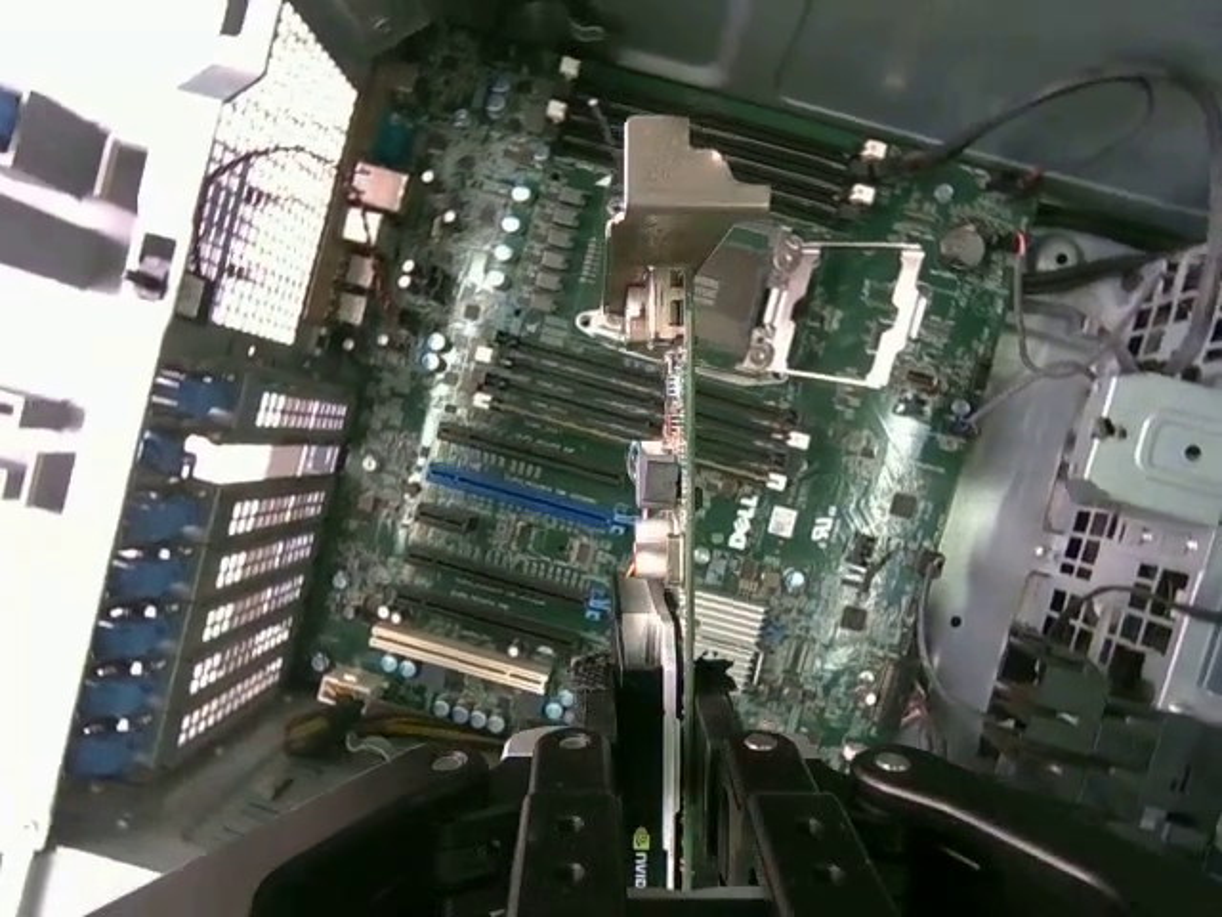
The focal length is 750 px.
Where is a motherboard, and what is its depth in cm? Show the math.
Location: (842, 316)
Edges: (351, 356), (953, 493)
Span in the image = sqrt((953 - 351)^2 + (493 - 356)^2) = 617 px
True span ≈ 29.5 cm
Distance from the camera = focal length * true span / span in the image = 750 * 29.5 / 617 = 35.9 cm
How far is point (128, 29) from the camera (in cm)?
37.9
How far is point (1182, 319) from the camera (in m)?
0.330
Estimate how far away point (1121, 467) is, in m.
0.277
